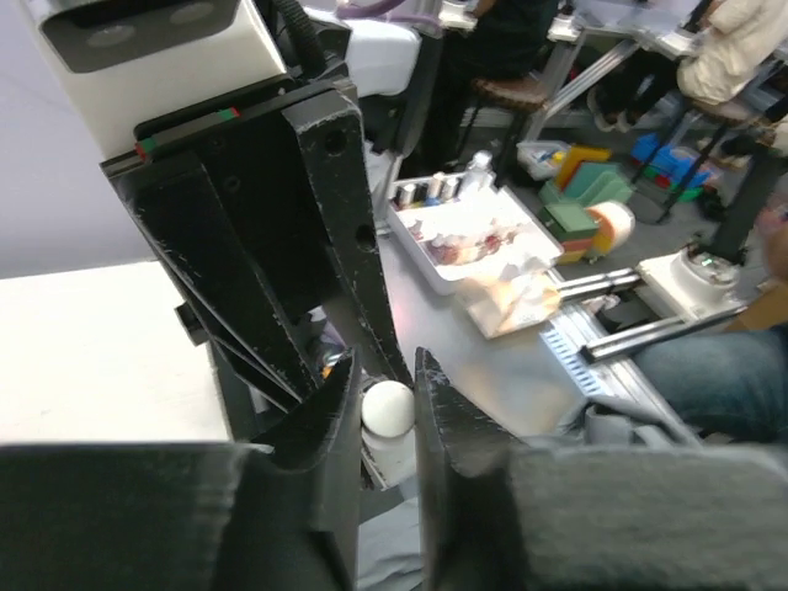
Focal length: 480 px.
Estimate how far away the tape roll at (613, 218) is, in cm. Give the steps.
Physical size ≈ 21.5 cm
Edge pixels: (609, 203), (615, 248)
Size in the image = √((615 - 609)² + (248 - 203)²) = 45 px
Distance from the camera = focal length · physical size / size in the image = 480 · 21.5 / 45 = 229.3 cm
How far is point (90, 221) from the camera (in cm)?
67.6
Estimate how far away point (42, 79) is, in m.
0.535
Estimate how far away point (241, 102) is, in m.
0.144
